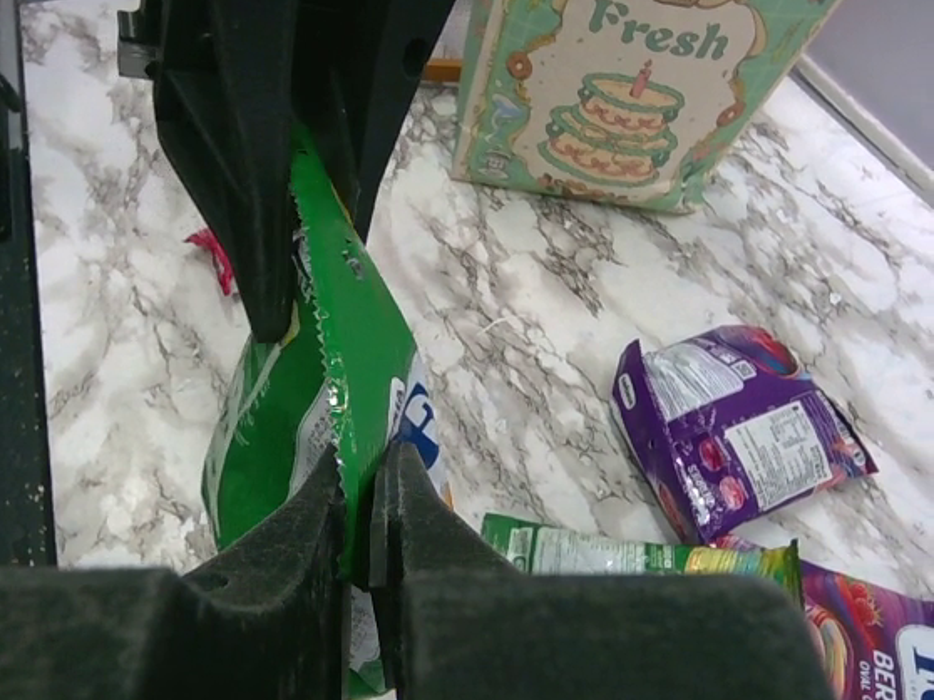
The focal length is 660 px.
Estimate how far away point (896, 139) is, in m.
0.59
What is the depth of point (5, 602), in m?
0.03
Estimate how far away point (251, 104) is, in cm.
15.6
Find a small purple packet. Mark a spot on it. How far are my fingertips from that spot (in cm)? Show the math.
Where the fingertips would meet: pixel (371, 454), depth ≈ 14.9 cm
Small purple packet: pixel (730, 429), depth ≈ 37.6 cm
Ahead = object depth − fingertip depth = 37.6 − 14.9 = 22.7 cm
Right of the fingertips ≈ 19.6 cm
Down from the fingertips ≈ 1.4 cm
Straight-line distance = √(ahead² + right² + down²) = √(22.7² + 19.6² + 1.4²) = 30.0 cm
